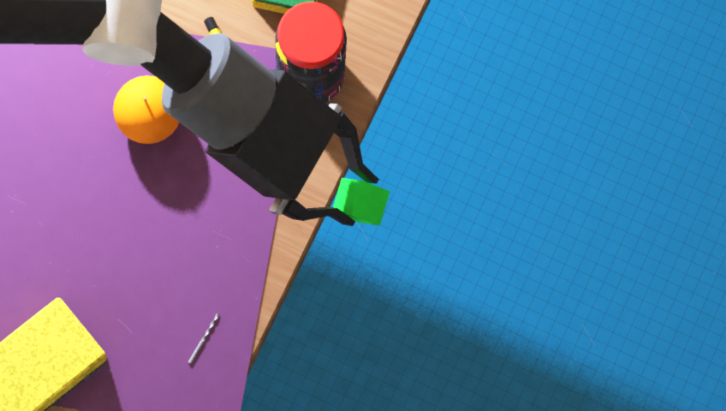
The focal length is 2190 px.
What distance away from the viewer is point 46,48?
2.084 metres

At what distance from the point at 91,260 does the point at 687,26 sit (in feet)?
3.840

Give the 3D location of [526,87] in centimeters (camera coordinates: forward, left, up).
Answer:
(291.0, -21.7, 15.6)

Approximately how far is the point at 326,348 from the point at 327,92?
826 mm

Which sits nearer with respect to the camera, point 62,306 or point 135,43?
point 135,43

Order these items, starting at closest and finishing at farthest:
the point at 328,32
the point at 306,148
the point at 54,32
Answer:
the point at 54,32
the point at 306,148
the point at 328,32

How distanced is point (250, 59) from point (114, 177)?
0.462 metres

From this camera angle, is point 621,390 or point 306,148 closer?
point 306,148

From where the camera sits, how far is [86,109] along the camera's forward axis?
2.070 meters

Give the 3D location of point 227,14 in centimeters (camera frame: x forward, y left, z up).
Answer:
(209.8, 13.0, 18.2)

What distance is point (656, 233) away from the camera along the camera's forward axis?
9.403ft

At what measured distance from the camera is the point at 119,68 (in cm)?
208.1

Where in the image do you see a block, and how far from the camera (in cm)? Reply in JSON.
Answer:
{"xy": [361, 201], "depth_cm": 170.2}

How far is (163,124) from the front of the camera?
201.9 cm

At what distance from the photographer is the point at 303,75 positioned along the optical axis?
1981mm

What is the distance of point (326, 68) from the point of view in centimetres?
197.3

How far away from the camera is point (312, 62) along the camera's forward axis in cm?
195.5

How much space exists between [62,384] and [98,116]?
10.37 inches
